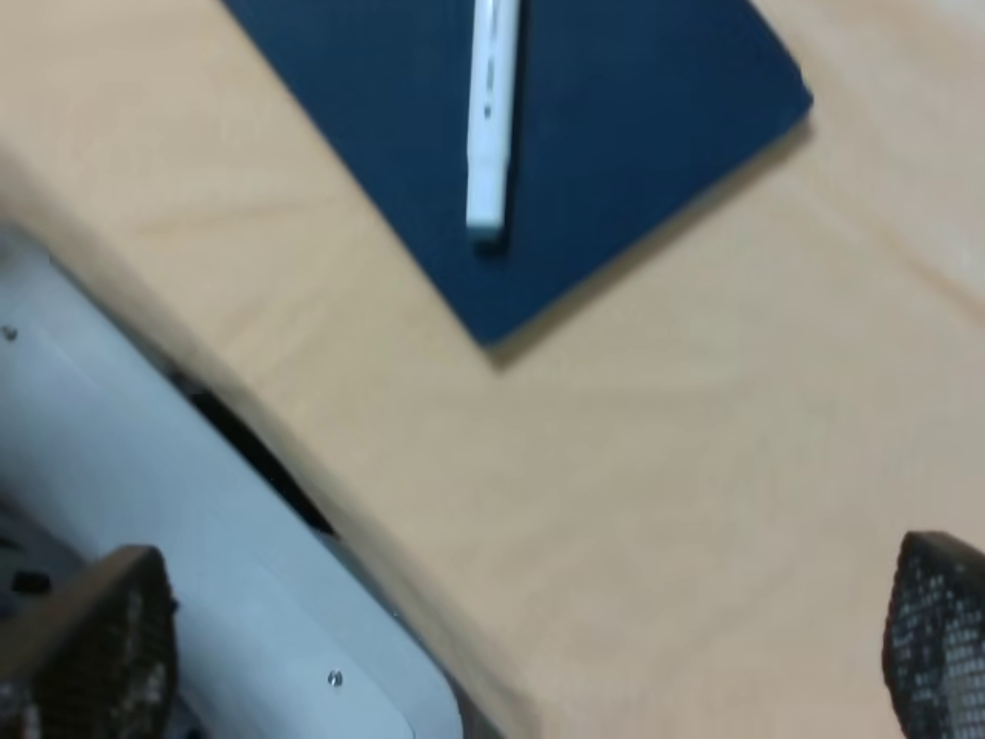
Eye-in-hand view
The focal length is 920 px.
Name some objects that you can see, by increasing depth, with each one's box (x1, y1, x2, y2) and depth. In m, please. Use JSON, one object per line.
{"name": "white pen", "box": [466, 0, 520, 242], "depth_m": 0.337}
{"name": "dark blue notebook", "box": [226, 0, 811, 345], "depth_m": 0.346}

